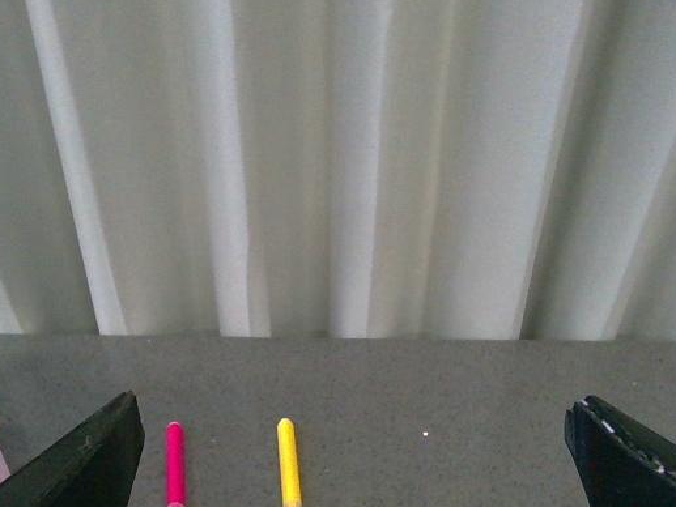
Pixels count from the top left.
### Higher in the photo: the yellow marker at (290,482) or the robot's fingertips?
The robot's fingertips.

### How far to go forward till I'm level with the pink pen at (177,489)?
~8.6 in.

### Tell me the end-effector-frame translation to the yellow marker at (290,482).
0.8 in left, 11.4 in down, 8.9 in forward.

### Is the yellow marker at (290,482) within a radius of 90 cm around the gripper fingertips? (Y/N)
Y.

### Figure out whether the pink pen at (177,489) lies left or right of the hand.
Left.

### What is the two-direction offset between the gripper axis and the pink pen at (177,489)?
4.5 in left, 11.4 in down.

